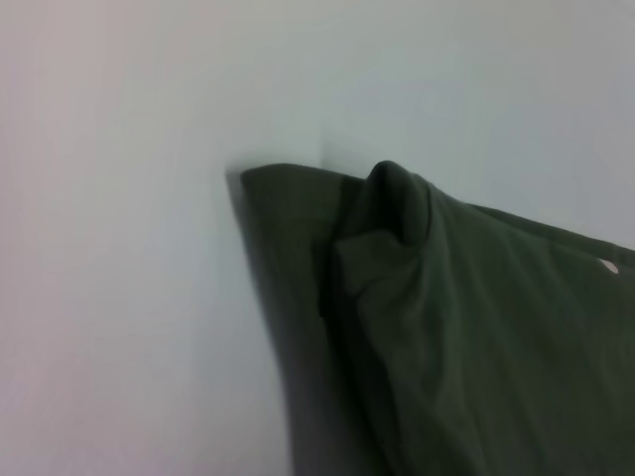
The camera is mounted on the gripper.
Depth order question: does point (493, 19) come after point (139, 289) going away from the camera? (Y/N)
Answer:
Y
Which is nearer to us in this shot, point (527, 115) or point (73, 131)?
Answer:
point (73, 131)
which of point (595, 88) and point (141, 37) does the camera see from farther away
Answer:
point (595, 88)
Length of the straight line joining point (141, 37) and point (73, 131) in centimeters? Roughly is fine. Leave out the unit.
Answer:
4
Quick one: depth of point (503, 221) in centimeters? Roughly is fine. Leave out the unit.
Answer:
28
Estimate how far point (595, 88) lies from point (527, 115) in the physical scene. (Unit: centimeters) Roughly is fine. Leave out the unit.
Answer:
9
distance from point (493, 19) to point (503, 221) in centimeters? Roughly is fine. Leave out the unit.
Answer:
12
